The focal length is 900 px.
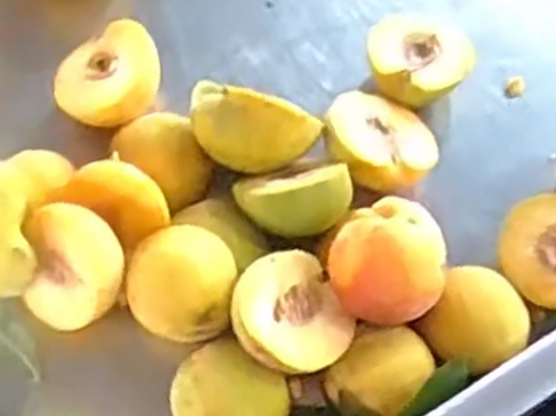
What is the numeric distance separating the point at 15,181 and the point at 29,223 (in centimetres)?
2.1

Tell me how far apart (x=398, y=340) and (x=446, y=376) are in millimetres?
29

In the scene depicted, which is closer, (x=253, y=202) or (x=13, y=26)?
(x=253, y=202)

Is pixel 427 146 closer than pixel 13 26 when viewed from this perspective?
Yes

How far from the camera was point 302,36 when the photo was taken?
0.540 metres

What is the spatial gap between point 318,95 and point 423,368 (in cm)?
17.6

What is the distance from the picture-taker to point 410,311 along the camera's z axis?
16.90 inches

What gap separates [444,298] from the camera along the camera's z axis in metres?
0.442

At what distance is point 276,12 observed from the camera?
54.7 centimetres

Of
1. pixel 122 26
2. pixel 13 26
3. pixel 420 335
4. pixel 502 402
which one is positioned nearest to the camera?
pixel 502 402

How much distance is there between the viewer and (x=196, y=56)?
1.796ft

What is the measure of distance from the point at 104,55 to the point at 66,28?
85 millimetres

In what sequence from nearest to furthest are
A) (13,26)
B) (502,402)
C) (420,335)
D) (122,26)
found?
(502,402), (420,335), (122,26), (13,26)

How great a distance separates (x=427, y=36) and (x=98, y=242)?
225 millimetres

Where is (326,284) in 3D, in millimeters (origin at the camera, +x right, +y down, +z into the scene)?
(23, 37, 441)

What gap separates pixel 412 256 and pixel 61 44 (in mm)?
277

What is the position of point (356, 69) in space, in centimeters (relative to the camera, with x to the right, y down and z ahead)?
(4.7, -8.3, 54.1)

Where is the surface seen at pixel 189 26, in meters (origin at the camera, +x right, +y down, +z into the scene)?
(-0.055, -0.113, 0.557)

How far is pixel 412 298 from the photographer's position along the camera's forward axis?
42.6 cm

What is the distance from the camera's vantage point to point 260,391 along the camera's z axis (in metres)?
0.430

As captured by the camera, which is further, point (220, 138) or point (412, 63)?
point (412, 63)

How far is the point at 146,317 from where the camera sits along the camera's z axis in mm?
431

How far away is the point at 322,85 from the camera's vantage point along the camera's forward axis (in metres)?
0.530
